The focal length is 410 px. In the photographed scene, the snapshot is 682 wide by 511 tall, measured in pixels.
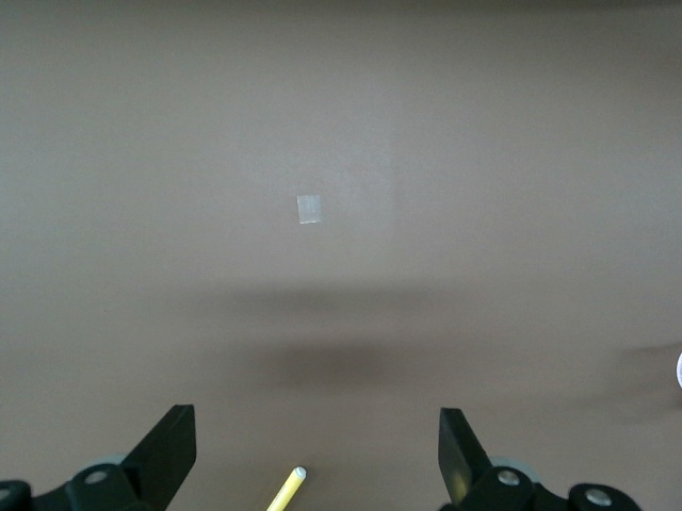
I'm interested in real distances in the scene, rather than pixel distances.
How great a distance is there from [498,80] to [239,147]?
0.288 m

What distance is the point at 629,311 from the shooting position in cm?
46.7

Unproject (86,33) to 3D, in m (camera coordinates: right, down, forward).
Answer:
(-0.270, -0.238, 0.429)

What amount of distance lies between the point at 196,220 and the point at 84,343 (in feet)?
0.617

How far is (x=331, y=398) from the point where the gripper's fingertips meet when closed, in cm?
31.9

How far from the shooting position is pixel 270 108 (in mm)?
439

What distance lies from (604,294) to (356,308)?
0.925 feet

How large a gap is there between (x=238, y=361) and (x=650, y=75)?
0.550m

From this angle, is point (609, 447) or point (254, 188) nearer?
point (254, 188)

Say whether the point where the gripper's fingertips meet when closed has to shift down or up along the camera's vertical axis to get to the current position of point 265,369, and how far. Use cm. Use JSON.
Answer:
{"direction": "down", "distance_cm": 6.1}

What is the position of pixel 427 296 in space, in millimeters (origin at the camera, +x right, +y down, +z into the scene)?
(93, 41, 461)

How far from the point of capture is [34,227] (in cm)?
44.5

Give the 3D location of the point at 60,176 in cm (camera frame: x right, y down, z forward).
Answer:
(-30.6, -9.1, 44.1)

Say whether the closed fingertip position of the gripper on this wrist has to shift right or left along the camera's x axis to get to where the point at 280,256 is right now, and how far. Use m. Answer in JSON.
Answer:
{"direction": "left", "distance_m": 0.059}

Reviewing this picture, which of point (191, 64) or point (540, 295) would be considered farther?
point (540, 295)

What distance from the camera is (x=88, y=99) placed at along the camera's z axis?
0.435 meters

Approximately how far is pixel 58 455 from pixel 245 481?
216mm

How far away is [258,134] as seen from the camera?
442 millimetres

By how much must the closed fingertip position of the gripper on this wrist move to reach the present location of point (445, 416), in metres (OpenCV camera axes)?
(0.046, -0.008, -0.021)

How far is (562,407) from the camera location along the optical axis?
47.5cm

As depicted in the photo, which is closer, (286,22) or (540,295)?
(286,22)

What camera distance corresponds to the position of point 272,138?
1.451 feet

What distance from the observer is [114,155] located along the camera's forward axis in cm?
44.0

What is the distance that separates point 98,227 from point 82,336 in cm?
12.5

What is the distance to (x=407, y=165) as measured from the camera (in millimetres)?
448
